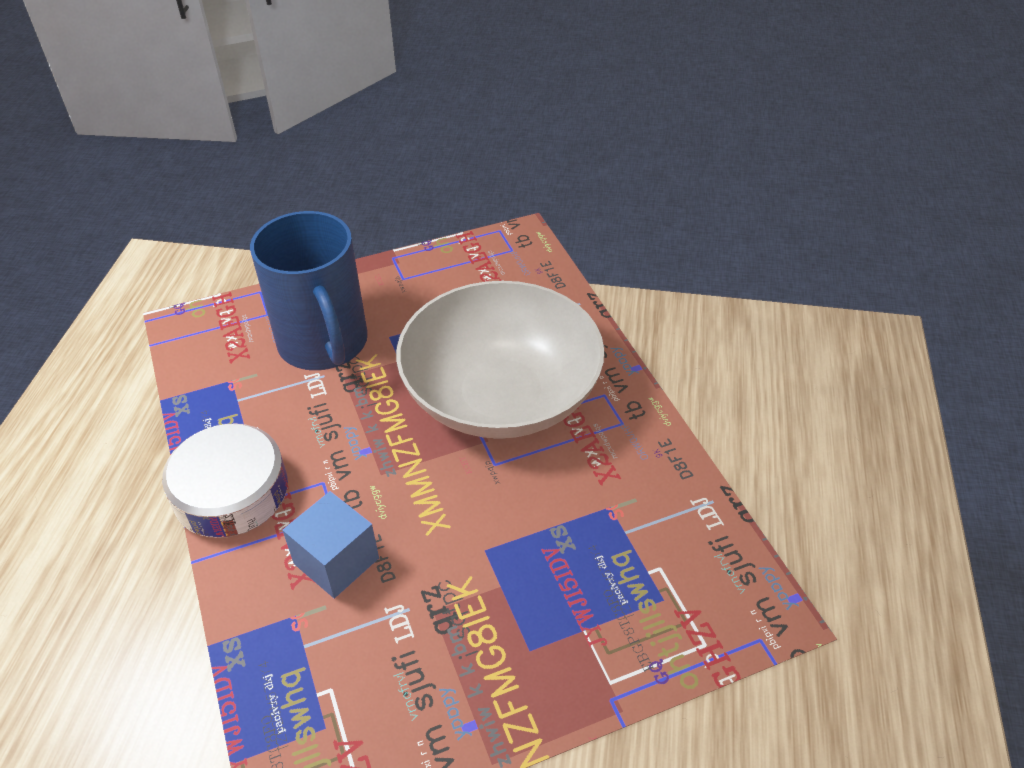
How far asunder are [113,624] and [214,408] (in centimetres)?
19.5

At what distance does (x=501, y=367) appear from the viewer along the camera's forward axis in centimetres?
78.3

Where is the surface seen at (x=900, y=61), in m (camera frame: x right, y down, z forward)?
(1.020, -0.847, 2.445)

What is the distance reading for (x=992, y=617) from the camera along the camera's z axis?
1.345 m

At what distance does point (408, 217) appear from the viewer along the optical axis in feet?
6.581

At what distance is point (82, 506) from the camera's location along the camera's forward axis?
2.282ft

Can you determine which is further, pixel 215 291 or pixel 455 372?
pixel 215 291

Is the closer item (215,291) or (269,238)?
(269,238)

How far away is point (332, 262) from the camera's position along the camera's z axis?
0.719 metres

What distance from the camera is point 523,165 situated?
7.007ft

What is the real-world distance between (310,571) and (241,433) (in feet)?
0.410

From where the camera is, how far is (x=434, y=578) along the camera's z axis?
64.9cm

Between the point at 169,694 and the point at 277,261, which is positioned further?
the point at 277,261

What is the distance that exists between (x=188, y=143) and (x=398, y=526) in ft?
5.934

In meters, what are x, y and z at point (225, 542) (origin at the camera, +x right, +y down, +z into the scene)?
(-0.206, 0.114, 0.671)

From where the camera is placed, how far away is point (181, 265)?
886mm

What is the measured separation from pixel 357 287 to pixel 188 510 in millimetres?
227
